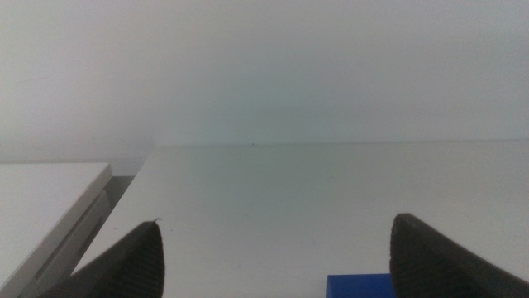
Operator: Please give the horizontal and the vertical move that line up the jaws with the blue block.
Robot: 0.079m right, 0.136m down.
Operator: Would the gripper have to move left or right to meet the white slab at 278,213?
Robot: Right.
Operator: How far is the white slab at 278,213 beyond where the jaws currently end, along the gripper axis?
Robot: 0.310m.
